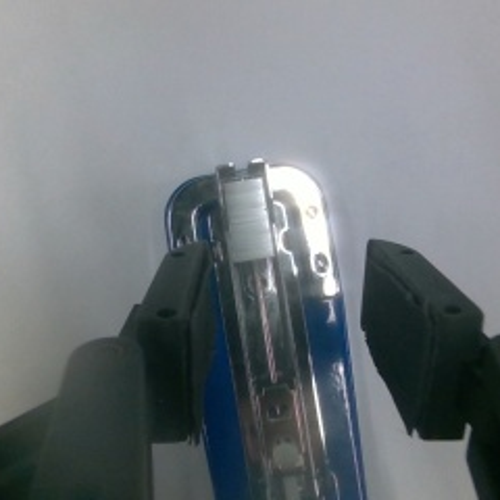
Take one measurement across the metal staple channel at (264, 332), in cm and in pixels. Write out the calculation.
Real span: about 2.1 cm
Edge pixels: (234, 337), (302, 326)
Apparent span = sqrt((302 - 234)^2 + (337 - 326)^2) = 69 px
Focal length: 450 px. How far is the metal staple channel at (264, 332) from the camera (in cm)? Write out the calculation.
Distance from the camera = focal length * real span / apparent span = 450 * 2.1 / 69 = 13.7 cm
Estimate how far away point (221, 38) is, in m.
0.176
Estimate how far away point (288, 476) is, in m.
0.127
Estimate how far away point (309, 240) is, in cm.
14.9
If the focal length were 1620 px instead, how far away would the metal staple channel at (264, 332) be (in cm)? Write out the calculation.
Distance from the camera = focal length * real span / apparent span = 1620 * 2.1 / 69 = 49.3 cm
